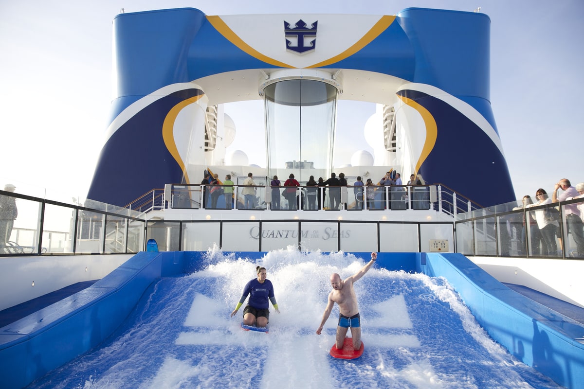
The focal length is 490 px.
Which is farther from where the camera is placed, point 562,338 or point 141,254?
point 141,254

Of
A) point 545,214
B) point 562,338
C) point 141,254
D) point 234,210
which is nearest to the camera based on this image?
point 562,338

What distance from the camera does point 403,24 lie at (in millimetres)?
21562

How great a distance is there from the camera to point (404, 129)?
22.4 meters

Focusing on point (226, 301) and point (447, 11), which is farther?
point (447, 11)

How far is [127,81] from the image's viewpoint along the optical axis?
21.4m

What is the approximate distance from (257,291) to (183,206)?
1024cm

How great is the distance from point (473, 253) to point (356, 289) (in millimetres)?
4201

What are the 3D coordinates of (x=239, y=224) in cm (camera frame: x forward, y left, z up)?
(1451, 156, -89)

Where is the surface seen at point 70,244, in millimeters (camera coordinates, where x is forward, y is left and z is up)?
(10211, 4617, -1039)

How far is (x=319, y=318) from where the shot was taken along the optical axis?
8.70 meters

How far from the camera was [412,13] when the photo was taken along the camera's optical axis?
21.6 meters

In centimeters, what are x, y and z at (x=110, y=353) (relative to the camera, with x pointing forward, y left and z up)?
(734, 271, -238)

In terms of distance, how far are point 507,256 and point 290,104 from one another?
1451cm

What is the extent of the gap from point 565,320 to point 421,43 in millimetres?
16849

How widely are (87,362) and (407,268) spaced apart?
8.13 m

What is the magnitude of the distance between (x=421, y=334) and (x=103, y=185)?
16021 millimetres

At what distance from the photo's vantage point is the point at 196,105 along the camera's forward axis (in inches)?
891

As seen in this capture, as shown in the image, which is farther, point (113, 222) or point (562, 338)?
point (113, 222)

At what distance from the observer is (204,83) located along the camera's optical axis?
22.4m

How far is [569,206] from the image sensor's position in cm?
831

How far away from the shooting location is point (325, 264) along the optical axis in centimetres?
1220

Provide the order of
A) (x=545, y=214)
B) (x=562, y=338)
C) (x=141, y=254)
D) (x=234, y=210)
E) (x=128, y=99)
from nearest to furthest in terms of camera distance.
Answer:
(x=562, y=338), (x=545, y=214), (x=141, y=254), (x=234, y=210), (x=128, y=99)
